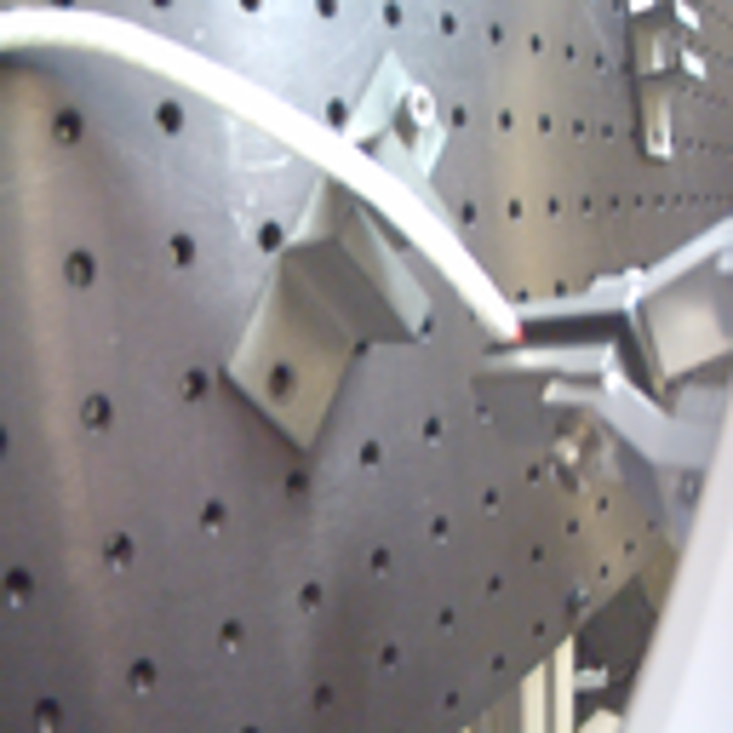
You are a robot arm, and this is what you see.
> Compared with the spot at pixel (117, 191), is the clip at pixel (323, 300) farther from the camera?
Yes.
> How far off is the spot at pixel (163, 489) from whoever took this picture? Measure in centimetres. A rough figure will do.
14 cm, roughly.
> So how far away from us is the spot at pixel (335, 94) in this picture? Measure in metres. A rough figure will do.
I'd estimate 0.17 m.
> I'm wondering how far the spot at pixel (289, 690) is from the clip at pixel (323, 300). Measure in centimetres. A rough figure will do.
roughly 8 cm
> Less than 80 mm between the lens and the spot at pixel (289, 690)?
No.
